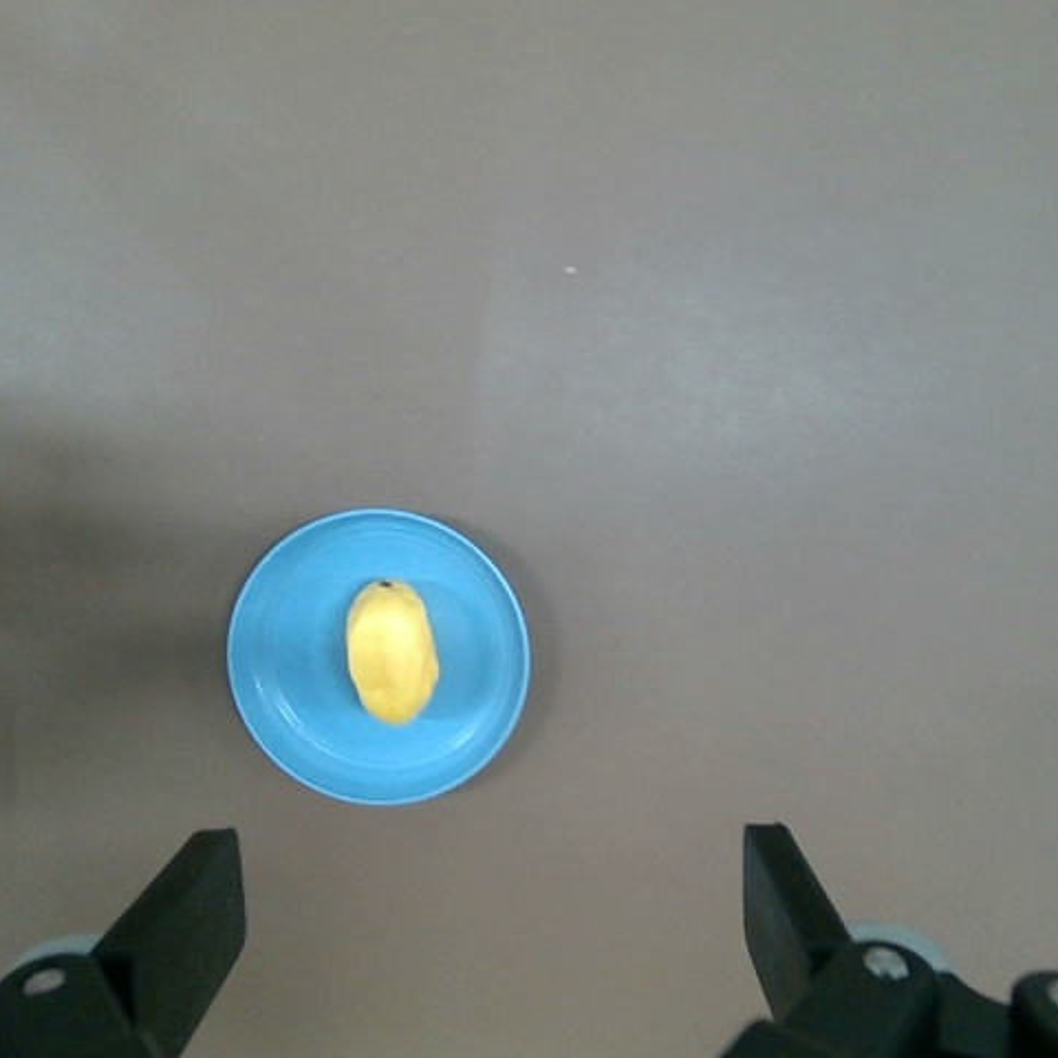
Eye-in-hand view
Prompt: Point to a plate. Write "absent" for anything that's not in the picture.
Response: <477, 695>

